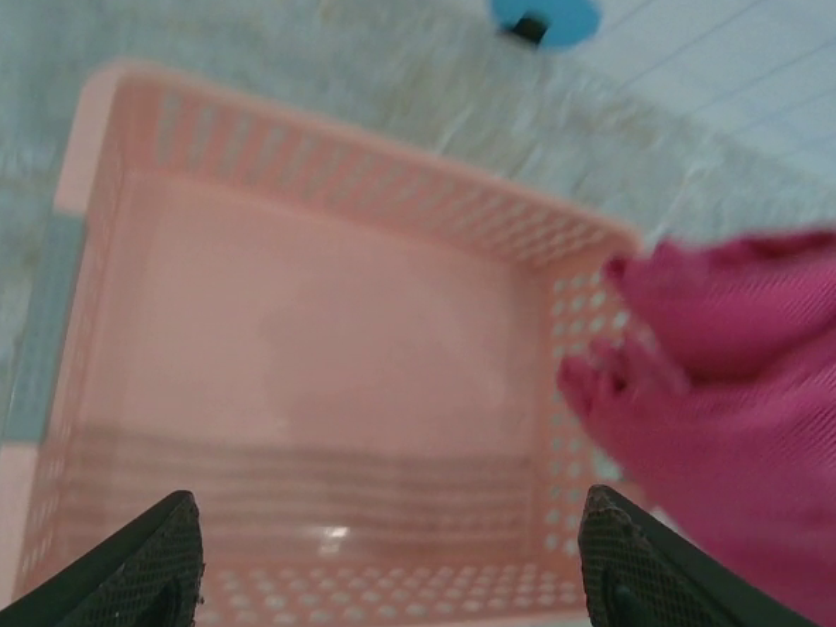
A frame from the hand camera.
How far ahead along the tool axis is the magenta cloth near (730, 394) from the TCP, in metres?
The magenta cloth near (730, 394): 0.057 metres.
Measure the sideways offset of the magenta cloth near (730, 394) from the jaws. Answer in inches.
That's 3.7 inches to the right.
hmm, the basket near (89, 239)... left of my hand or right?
Left, that's it.
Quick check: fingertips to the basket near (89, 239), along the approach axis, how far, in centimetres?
Still 13.1 centimetres.
